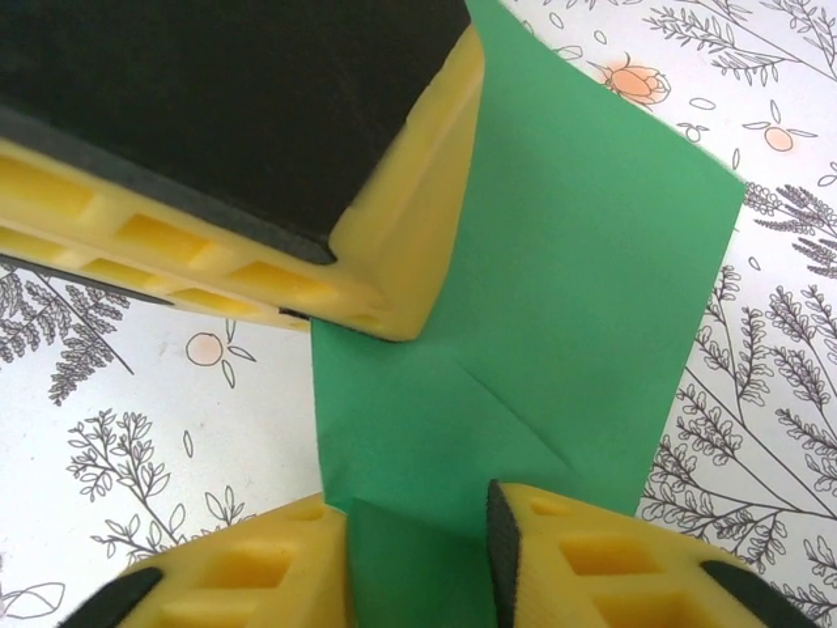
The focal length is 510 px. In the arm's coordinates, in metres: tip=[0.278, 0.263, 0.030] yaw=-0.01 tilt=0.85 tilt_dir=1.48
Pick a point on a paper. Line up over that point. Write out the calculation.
Paper: pixel (563, 261)
Going straight down, the gripper lands at: (428, 508)
Gap right in the image: about 0.035 m
Gap up in the image: about 0.056 m
Image right, in the arm's axes = (cos(yaw), sin(yaw)) = (cos(-0.01), sin(-0.01)) = (1.000, -0.010)
Image up, in the arm's axes = (-sin(yaw), cos(yaw)) = (0.010, 1.000)
Move = gap right * image right + gap up * image up = 0.035 * (1.000, -0.010) + 0.056 * (0.010, 1.000) = (0.036, 0.056) m
Goal = tip + move = (0.278, 0.263) + (0.036, 0.056) = (0.314, 0.319) m
Distance to move = sqrt(0.036^2 + 0.056^2) = 0.067 m
Lined up already (within 0.02 m)? 0.067 >= 0.02, so no
